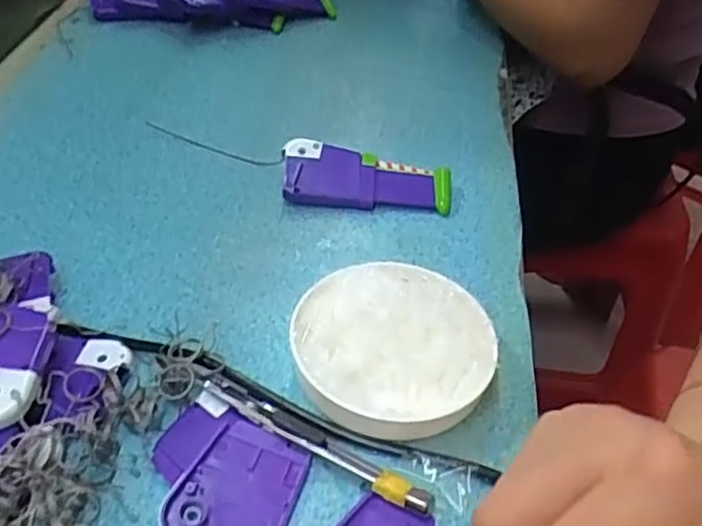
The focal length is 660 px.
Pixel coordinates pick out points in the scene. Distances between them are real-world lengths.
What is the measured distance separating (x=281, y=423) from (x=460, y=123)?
12.68 inches

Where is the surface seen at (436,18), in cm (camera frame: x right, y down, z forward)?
(8.6, -24.5, 66.1)

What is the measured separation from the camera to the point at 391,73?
583 mm

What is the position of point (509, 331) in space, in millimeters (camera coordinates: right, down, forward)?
(94, 40, 388)

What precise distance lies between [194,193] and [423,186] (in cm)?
16.2

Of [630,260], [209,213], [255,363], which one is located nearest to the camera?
[255,363]

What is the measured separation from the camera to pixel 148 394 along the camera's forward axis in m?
0.333

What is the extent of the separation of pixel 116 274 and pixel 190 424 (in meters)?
0.124

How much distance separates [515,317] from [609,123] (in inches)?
16.40

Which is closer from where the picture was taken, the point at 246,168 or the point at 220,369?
the point at 220,369

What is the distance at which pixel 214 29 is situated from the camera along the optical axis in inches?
24.92

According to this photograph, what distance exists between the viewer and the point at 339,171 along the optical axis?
465mm

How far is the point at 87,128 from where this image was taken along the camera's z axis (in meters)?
0.513

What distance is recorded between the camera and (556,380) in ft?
3.362

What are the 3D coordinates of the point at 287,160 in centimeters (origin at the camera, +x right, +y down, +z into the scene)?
(-4.5, -7.3, 47.1)

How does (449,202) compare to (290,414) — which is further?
(449,202)

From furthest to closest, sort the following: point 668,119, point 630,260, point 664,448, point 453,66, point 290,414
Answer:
point 630,260 → point 668,119 → point 453,66 → point 290,414 → point 664,448

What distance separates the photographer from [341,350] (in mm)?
351

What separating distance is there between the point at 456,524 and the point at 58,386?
0.668 ft

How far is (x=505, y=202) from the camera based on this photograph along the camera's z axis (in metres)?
0.476

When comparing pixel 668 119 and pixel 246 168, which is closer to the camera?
pixel 246 168

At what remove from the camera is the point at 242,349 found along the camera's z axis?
370 mm

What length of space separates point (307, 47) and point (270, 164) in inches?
7.45
